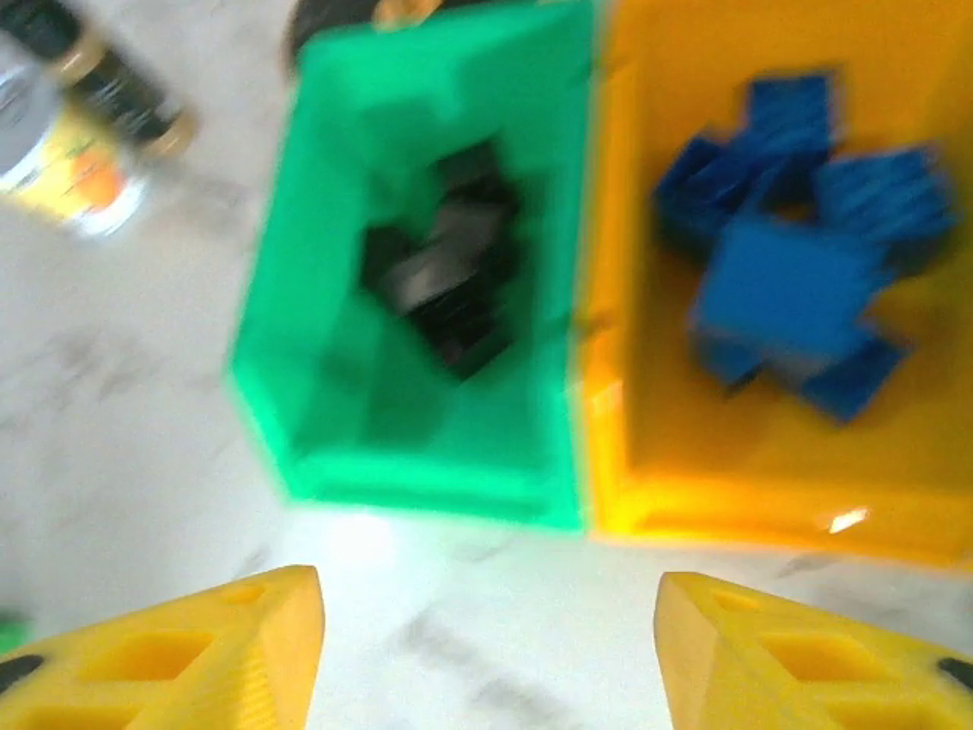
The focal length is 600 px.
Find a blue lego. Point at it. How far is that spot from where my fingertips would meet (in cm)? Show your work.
Where the fingertips would meet: at (490, 600), depth ~ 9.3 cm
Blue lego: at (887, 198), depth ~ 18.8 cm
Forward = object depth - fingertip depth = 18.8 - 9.3 = 9.5 cm
Right of the fingertips ~ 12.6 cm
Down from the fingertips ~ -9.0 cm
Straight-line distance = sqrt(forward**2 + right**2 + down**2) = sqrt(9.5**2 + 12.6**2 + (-9.0)**2) = 18.2 cm
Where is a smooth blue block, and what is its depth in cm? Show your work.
Location: (788, 288)
Edge pixels: (775, 351), (800, 226)
Size in the image = sqrt((800 - 775)**2 + (351 - 226)**2) = 127 px
Real size ~ 3.6 cm
Distance from the camera = focal length * real size / size in the image = 600 * 3.6 / 127 = 17.0 cm
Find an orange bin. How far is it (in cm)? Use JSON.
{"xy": [677, 434], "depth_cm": 22.4}
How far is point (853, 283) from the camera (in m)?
0.161
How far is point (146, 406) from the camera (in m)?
0.314
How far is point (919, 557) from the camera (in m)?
0.163
